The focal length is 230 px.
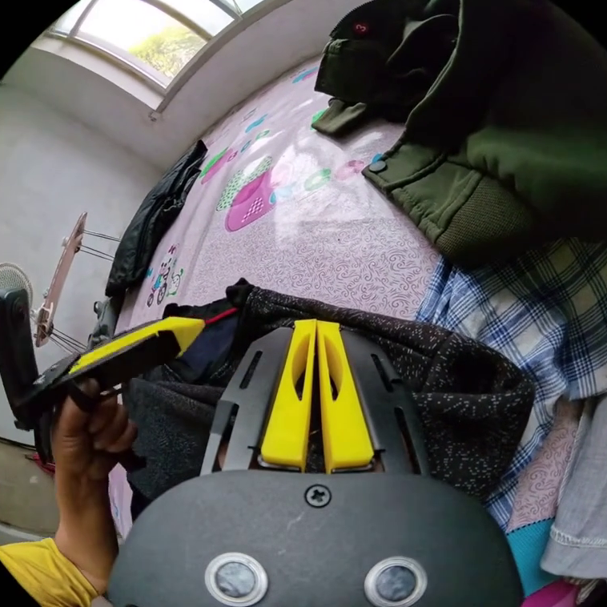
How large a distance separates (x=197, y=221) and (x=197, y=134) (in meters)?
1.469

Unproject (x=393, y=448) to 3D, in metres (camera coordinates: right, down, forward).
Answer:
(0.027, 0.043, 0.055)

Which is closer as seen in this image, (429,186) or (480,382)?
(480,382)

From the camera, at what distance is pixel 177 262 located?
16.75 inches

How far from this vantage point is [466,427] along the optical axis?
0.069m

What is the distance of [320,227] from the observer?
22.0cm

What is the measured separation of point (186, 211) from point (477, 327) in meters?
0.661

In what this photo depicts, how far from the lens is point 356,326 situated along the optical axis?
0.457 feet

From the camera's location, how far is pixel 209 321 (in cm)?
25.9

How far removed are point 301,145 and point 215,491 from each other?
16.27 inches

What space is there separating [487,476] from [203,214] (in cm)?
54.6

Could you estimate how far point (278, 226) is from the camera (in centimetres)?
26.0

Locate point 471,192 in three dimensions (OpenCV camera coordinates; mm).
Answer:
(96, -67, 101)

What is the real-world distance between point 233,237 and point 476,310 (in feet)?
1.004

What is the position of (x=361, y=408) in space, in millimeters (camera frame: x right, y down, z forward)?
(20, 35, 70)

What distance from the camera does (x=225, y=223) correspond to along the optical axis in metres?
0.348

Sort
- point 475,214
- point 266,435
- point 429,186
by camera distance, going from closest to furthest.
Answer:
1. point 266,435
2. point 475,214
3. point 429,186

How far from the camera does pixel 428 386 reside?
0.092m

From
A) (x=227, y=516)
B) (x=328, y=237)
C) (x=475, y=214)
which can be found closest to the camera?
(x=227, y=516)

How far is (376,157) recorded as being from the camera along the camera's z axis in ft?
0.705

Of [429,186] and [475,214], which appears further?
[429,186]

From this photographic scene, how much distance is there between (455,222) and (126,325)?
2.613 ft
